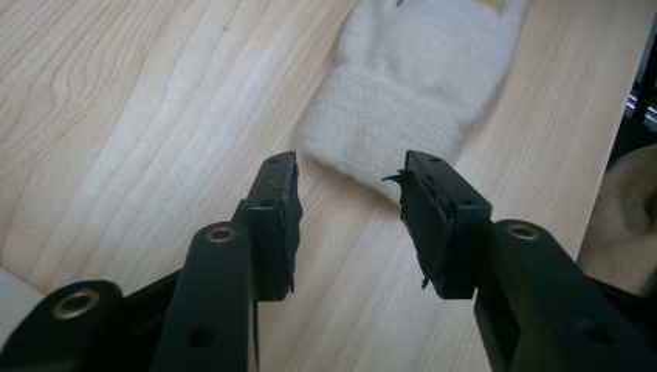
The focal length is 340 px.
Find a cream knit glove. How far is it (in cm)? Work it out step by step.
Pixel: (425, 50)
Opposite edges: (339, 40), (481, 111)
Apparent span = sqrt((481 - 339)^2 + (111 - 40)^2) = 159 px
True span: about 8.3 cm
Distance = focal length * true span / apparent span = 340 * 8.3 / 159 = 17.7 cm
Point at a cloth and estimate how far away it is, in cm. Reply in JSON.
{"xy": [617, 259], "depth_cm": 19.3}
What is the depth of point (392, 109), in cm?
16.4
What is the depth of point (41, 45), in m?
0.17
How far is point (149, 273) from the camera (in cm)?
15.1
